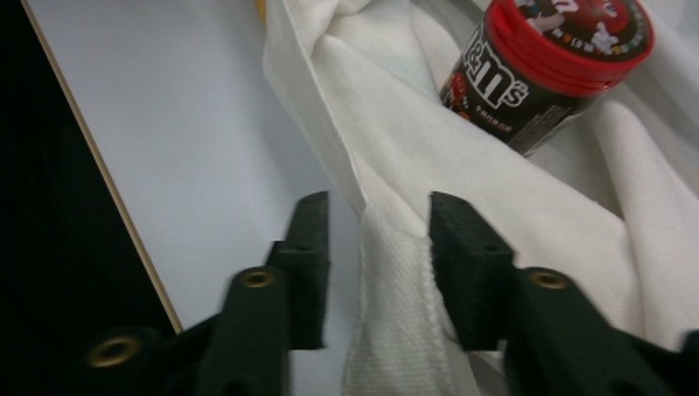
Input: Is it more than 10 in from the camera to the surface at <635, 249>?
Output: No.
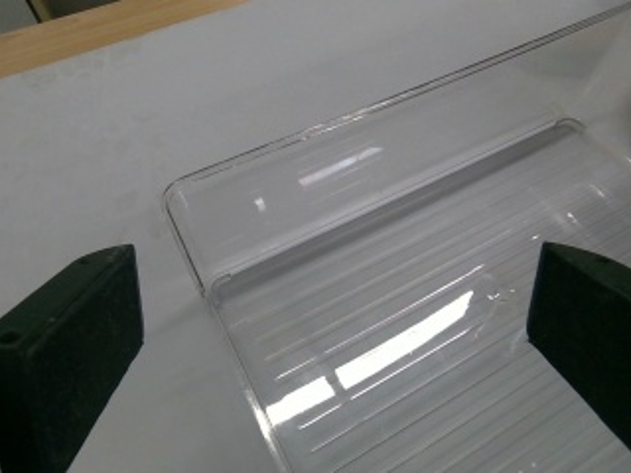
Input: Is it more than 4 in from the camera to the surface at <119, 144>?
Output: Yes.
